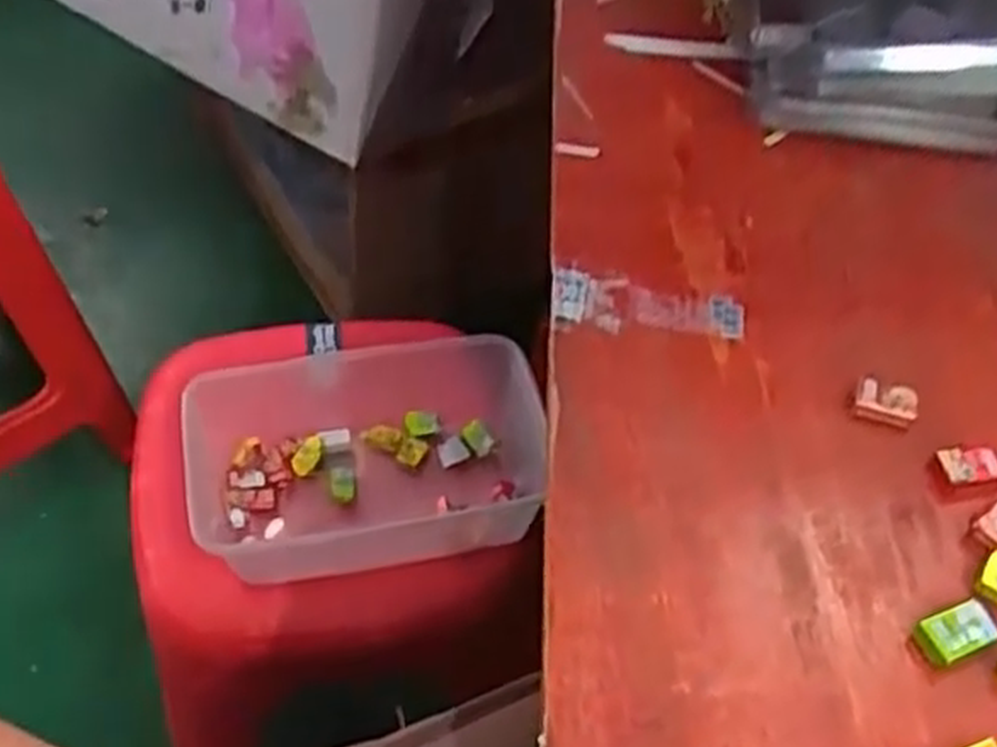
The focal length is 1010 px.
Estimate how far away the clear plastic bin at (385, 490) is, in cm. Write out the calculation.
Opposite edges: (186, 486), (548, 433)
Actual span: about 25.8 cm
Span in the image = sqrt((548 - 186)^2 + (486 - 433)^2) = 366 px
Depth = focal length * actual span / span in the image = 1010 * 25.8 / 366 = 71.2 cm
